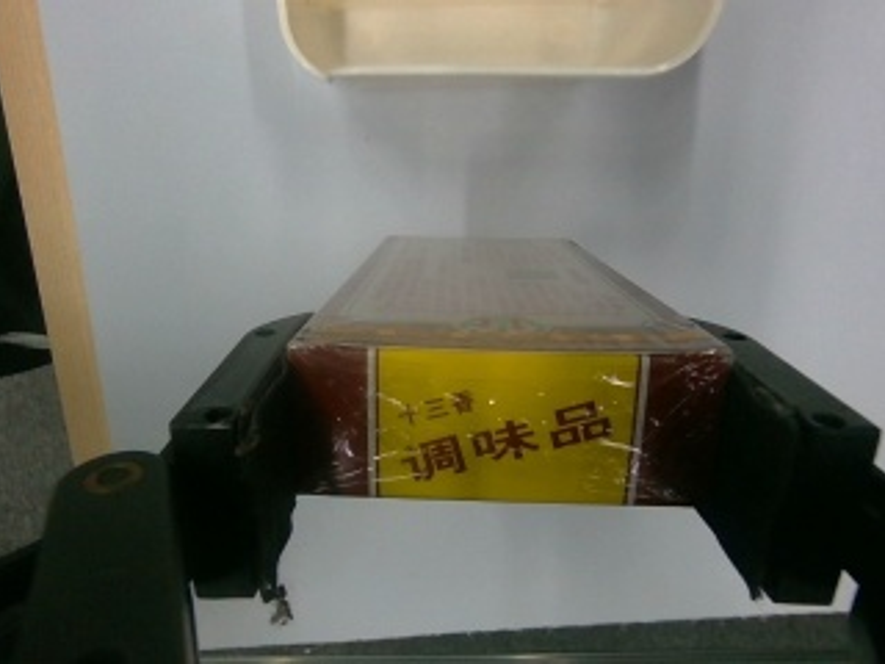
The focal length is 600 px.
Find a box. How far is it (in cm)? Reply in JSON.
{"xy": [507, 380], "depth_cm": 7.9}
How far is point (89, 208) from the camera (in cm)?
28.2
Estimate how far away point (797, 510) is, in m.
0.070
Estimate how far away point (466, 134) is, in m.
0.279
